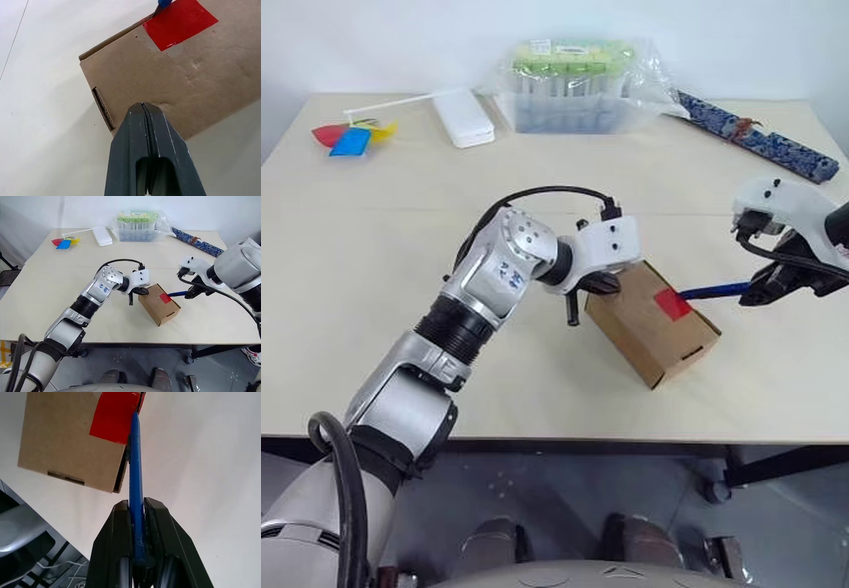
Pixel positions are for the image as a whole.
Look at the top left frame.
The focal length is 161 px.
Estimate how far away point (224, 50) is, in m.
0.105
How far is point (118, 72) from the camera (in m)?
0.117
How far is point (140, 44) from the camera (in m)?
0.121
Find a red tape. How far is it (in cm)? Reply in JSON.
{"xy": [180, 21], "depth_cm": 12.2}
